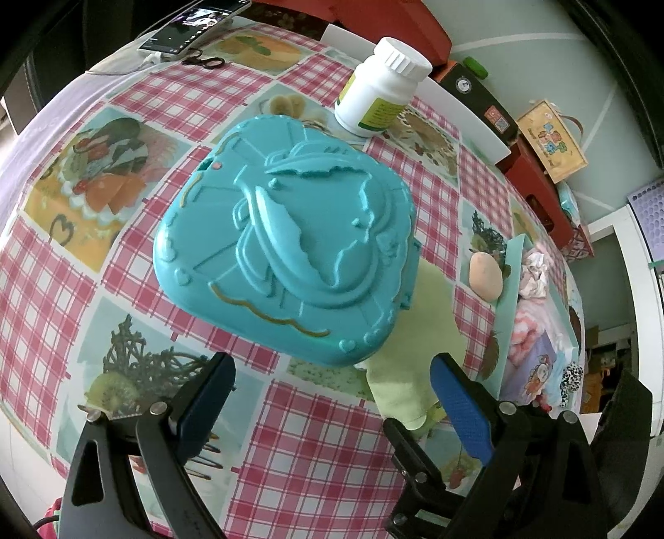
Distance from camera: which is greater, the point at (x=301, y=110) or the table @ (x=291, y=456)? the point at (x=301, y=110)
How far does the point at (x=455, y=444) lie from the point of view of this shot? approximately 16.8cm
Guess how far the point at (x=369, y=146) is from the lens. approximately 22.1cm
